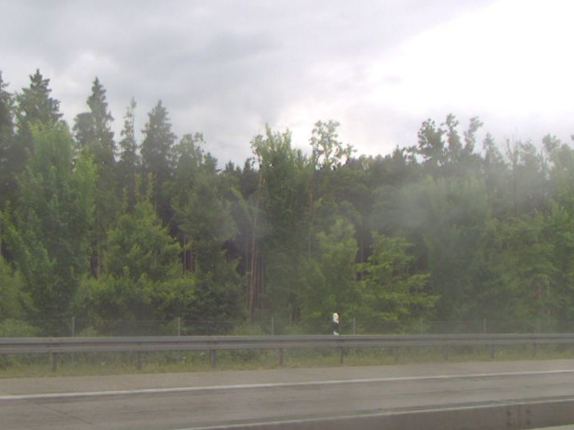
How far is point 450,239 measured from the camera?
27.9 metres

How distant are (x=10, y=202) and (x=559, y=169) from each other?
22.9 meters

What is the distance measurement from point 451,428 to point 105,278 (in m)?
16.9

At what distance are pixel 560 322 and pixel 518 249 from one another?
11.7 feet

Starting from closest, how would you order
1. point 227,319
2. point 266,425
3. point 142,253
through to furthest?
point 266,425 → point 142,253 → point 227,319

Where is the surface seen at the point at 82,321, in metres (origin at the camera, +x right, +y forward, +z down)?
(-5.31, 19.66, 2.64)

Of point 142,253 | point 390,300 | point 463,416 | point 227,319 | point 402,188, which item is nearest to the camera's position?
point 463,416

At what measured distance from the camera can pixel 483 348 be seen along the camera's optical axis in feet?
79.7

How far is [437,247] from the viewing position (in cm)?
2780

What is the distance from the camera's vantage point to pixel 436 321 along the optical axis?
92.3ft

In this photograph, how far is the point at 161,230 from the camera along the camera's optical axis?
21.5 metres

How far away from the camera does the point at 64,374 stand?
14.8 m

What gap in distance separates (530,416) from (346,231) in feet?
68.3

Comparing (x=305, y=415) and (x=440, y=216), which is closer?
(x=305, y=415)

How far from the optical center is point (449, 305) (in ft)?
94.6

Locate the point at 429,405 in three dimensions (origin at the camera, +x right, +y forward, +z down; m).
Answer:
(0.76, 4.32, 1.00)

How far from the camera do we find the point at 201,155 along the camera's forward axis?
225 ft

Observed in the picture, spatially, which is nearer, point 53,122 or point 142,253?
point 53,122

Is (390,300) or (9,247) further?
(390,300)

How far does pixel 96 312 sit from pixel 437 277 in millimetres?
12581

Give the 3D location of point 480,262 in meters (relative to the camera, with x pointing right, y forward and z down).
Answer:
(6.89, 29.63, 1.71)

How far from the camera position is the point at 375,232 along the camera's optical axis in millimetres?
27342

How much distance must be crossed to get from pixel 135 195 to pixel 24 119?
362 cm
